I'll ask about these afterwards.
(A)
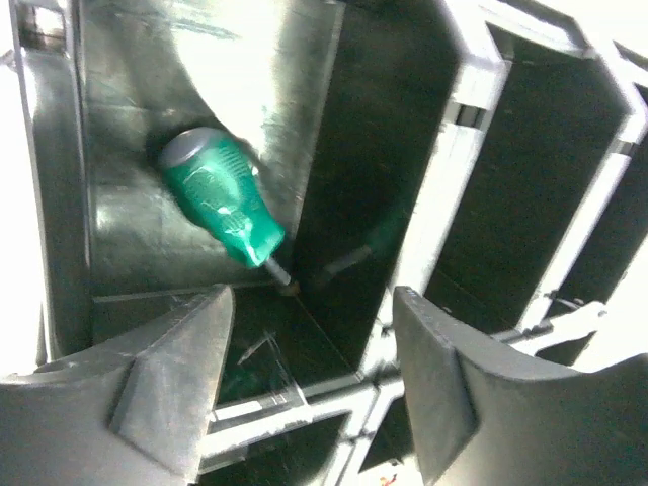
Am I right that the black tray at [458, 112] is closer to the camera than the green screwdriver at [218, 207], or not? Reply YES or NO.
YES

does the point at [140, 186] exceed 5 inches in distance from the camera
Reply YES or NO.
YES

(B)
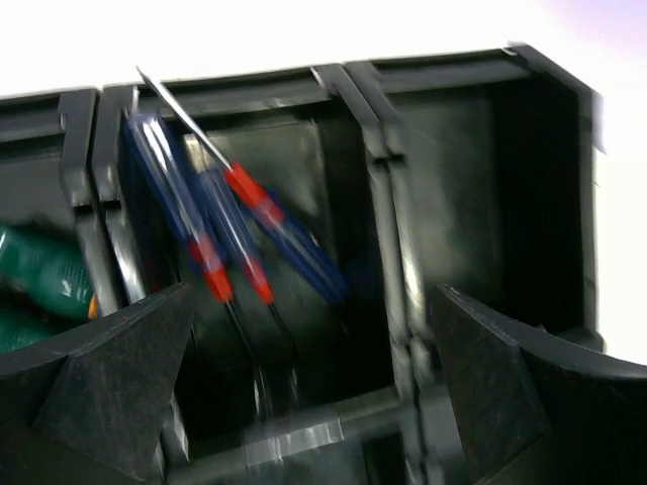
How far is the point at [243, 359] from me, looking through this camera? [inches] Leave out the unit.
10.0

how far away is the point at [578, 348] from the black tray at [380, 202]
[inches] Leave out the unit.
4.3

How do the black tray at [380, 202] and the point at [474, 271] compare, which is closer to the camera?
black tray at [380, 202]

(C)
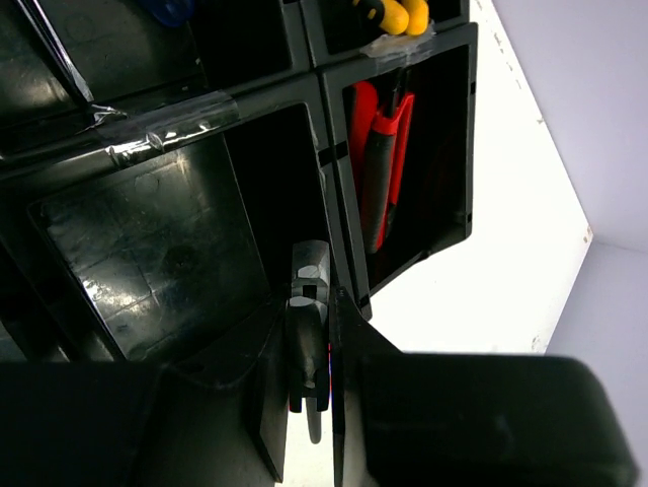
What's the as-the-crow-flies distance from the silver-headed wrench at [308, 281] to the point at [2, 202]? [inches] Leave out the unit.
3.4

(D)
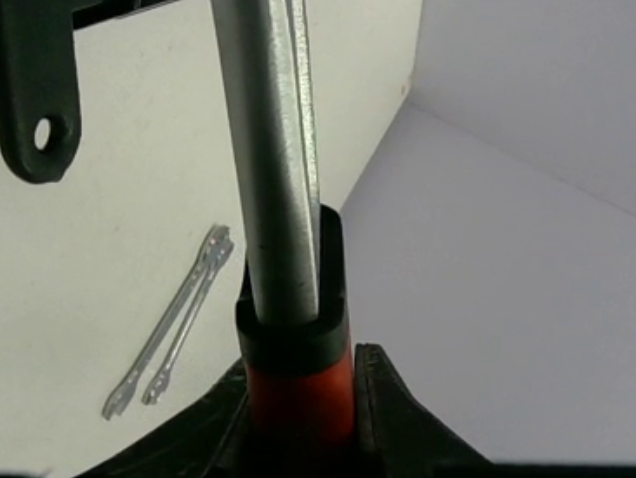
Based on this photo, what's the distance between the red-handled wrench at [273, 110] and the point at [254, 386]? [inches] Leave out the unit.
1.5

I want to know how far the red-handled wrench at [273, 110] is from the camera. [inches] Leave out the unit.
2.9

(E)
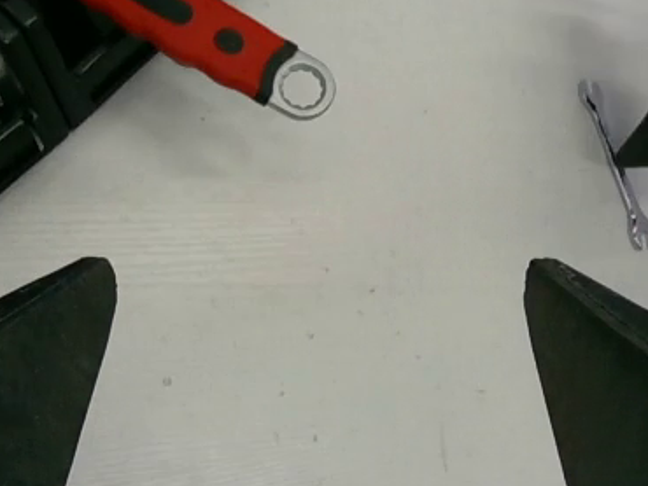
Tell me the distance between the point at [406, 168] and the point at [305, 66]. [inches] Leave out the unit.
5.9

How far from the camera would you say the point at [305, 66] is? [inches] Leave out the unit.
12.4

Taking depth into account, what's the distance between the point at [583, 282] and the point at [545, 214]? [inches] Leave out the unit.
15.7

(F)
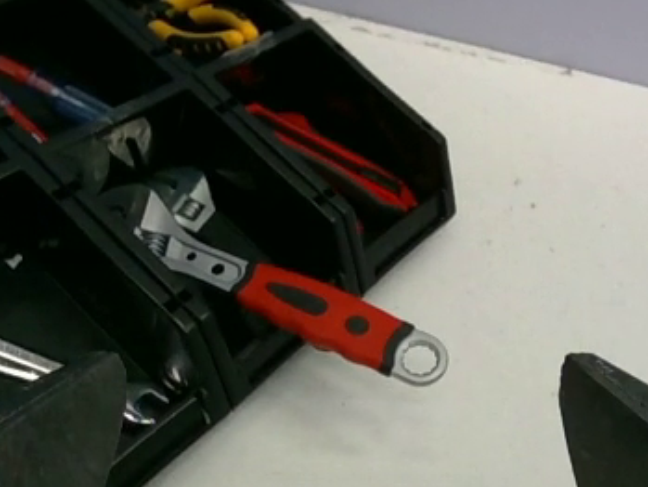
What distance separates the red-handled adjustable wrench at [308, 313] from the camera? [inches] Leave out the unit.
16.0

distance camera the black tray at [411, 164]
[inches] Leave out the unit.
21.4

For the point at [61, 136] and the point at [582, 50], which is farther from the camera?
point at [582, 50]

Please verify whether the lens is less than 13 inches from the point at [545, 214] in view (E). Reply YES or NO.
NO

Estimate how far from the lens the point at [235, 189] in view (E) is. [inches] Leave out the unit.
15.2

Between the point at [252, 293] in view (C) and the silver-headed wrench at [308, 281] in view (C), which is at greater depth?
point at [252, 293] in view (C)

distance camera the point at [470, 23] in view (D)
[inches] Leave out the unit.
29.2

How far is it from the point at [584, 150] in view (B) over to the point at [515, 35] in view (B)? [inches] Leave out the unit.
4.2

